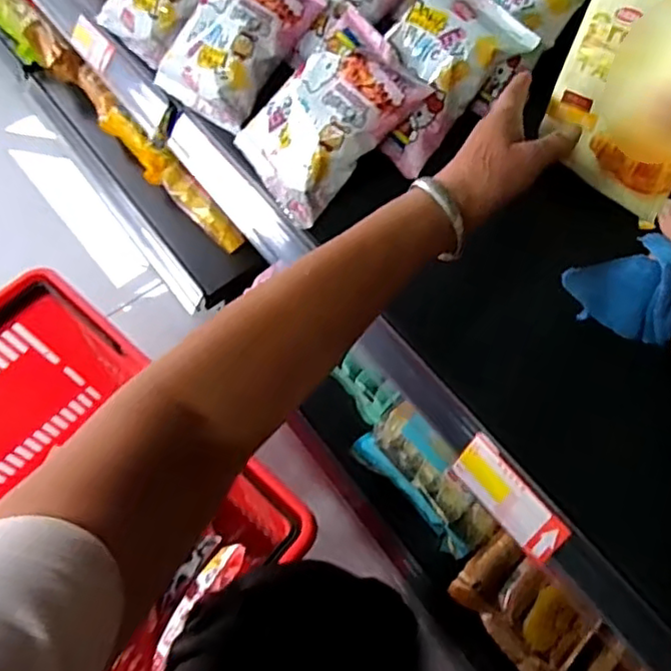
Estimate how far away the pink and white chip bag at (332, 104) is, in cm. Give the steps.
Edge pixels: (389, 44), (263, 186)
Physical size ≈ 17.4 cm
Size in pixels = √((389 - 263)² + (186 - 44)²) = 190 px
Focal length ≈ 620 px
Depth = focal length × physical size / size in pixels = 620 × 17.4 / 190 = 56.8 cm
